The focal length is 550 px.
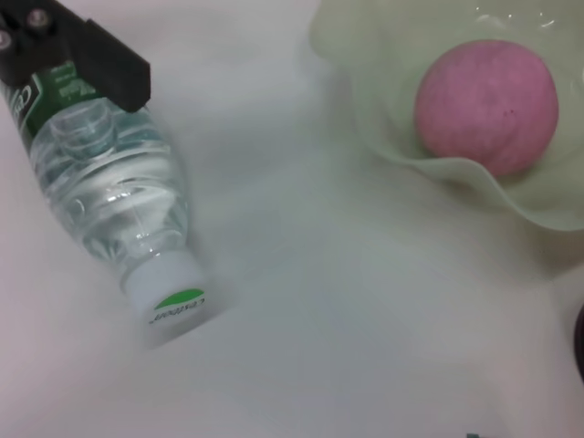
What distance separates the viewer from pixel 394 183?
28.4 centimetres

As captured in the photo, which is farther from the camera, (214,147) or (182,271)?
(214,147)

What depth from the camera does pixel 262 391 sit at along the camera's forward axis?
0.758ft

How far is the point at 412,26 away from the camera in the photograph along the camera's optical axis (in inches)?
12.69

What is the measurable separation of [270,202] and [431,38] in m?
0.142

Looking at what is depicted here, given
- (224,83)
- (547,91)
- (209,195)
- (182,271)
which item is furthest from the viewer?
(224,83)

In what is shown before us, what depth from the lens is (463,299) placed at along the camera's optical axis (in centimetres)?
25.1

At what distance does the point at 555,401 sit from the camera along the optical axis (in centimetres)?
22.7

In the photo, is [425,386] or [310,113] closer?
[425,386]

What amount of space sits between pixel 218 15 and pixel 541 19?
0.647 feet

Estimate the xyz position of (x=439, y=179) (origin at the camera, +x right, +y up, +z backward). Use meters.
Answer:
(0.072, 0.021, -0.282)

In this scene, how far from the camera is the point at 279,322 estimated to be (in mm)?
247

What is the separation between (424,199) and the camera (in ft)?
0.915

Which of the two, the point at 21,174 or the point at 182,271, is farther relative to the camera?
the point at 21,174

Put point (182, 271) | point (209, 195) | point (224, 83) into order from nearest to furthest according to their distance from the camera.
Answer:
point (182, 271)
point (209, 195)
point (224, 83)

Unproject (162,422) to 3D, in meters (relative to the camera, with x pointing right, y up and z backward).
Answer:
(-0.055, -0.082, -0.226)

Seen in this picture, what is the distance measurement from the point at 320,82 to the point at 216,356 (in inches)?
6.65

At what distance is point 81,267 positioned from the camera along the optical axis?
0.263m

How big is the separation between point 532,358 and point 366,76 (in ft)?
0.521

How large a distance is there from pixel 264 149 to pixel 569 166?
0.158 meters

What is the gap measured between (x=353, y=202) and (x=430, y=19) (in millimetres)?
128

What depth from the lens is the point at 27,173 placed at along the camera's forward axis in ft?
0.957

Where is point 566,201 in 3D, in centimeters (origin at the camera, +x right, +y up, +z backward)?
(12.7, 0.9, -26.5)
